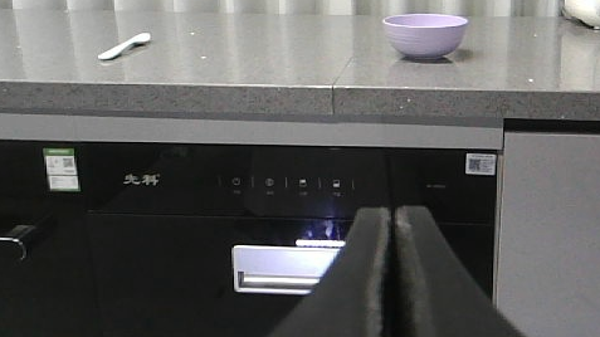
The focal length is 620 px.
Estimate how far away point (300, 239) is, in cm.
88.6
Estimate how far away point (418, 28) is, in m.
0.91
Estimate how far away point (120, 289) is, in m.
0.93
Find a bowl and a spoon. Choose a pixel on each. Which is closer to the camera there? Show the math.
Bowl: at (418, 35), depth ≈ 91.2 cm
Spoon: at (141, 38), depth ≈ 106.0 cm
Depths: 91.2 < 106.0
Closer: bowl
